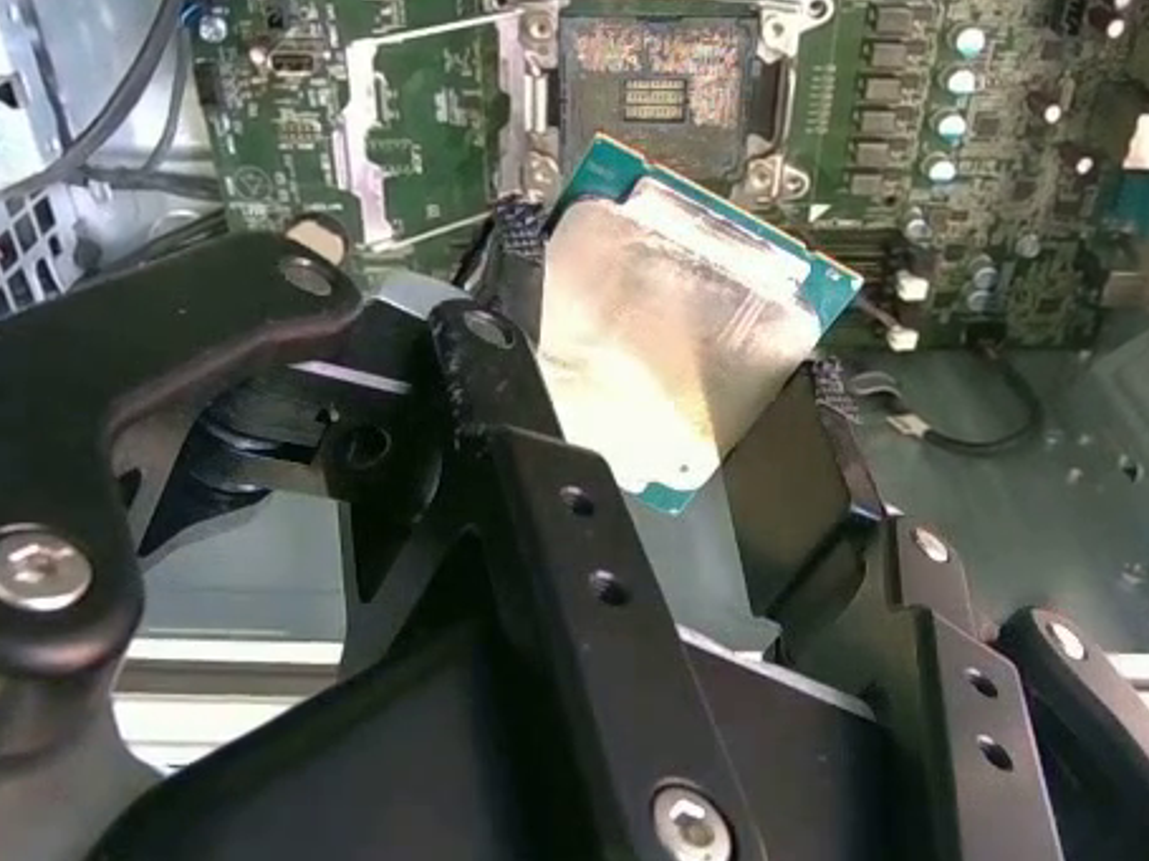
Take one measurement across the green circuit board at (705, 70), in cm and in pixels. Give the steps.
Real size ≈ 28.3 cm
Edges: (198, 70), (1125, 70)
Size in the image = 1125 − 198 = 927 px
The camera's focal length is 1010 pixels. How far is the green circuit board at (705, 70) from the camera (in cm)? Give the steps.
Depth = focal length × real size / size in the image = 1010 × 28.3 / 927 = 30.8 cm
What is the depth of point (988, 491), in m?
0.305
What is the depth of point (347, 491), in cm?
10.7
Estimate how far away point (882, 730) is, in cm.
8.9
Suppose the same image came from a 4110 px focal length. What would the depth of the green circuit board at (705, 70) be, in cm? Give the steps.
Depth = focal length × real size / size in the image = 4110 × 28.3 / 927 = 125.5 cm
